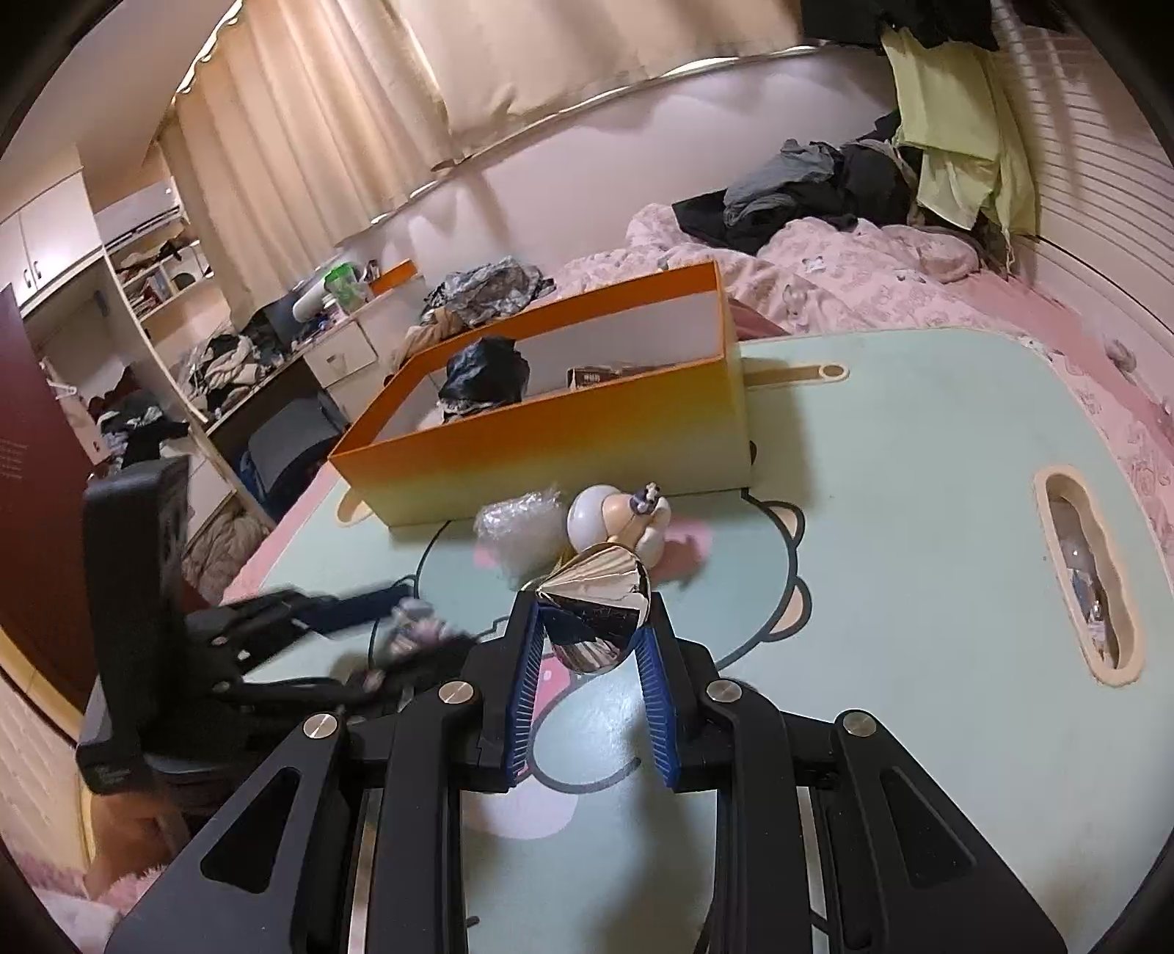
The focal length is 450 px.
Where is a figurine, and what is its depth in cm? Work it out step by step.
Pixel: (605, 514)
Edge pixels: (571, 507), (666, 529)
Size in pixels = √((666 − 571)² + (529 − 507)²) = 98 px
Real size ≈ 3.7 cm
Depth = focal length × real size ÷ size in pixels = 450 × 3.7 ÷ 98 = 17.0 cm
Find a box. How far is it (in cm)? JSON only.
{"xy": [670, 425], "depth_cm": 17.2}
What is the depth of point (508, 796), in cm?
12.8
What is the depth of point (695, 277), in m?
0.24
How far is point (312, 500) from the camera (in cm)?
95.6
